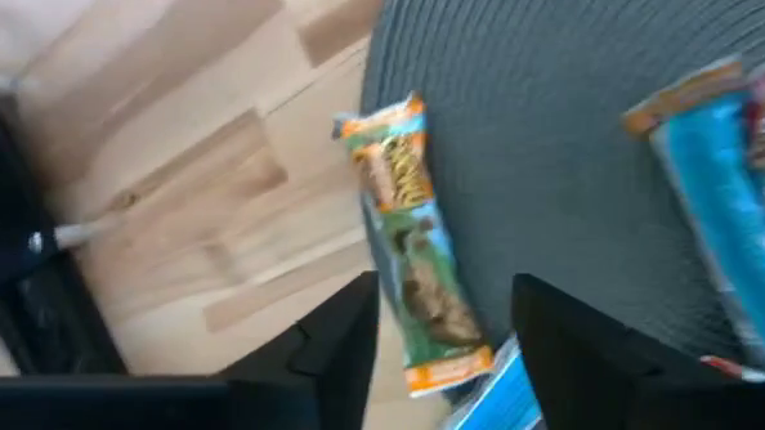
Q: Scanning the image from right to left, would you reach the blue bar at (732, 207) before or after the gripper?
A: before
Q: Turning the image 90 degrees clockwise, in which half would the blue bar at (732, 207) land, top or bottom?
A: bottom
